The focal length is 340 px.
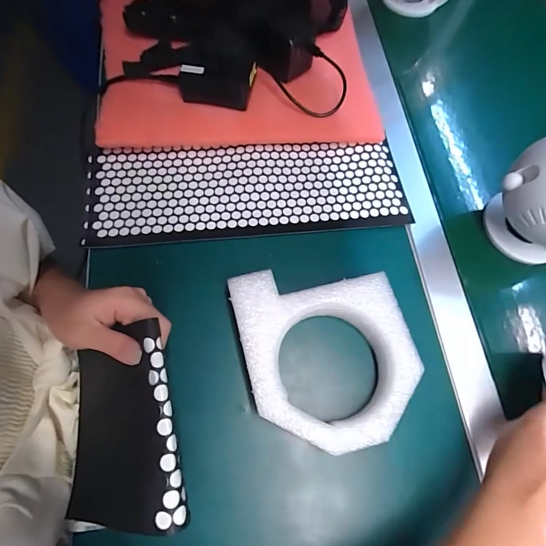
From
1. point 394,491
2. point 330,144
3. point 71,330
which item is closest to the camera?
point 71,330

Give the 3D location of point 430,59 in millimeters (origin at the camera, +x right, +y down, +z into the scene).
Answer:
(528, -713, 1151)

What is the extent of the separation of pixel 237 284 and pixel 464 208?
30.9cm

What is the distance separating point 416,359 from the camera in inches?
11.81

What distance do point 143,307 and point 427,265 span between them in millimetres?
425

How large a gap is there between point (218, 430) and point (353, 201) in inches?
10.95

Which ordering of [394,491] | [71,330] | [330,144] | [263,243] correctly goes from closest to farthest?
[71,330], [394,491], [263,243], [330,144]

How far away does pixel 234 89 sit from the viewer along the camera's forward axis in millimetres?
402

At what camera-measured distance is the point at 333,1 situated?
469 mm

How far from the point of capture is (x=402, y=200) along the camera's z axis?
0.400 metres

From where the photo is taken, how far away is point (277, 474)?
296mm

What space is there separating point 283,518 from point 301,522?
15mm

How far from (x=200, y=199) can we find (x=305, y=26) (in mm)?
314

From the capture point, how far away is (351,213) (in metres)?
0.391

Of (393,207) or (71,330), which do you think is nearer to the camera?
(71,330)

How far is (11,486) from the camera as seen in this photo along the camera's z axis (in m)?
0.220

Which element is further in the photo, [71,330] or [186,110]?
[186,110]

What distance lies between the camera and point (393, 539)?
27.9 centimetres

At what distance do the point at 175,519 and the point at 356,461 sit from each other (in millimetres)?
159

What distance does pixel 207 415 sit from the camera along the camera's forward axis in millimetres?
314

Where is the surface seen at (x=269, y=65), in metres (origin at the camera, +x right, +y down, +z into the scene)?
(-0.005, -0.260, 0.431)

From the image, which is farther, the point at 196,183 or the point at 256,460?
the point at 196,183

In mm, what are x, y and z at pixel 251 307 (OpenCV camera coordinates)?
(-19, 31, 310)
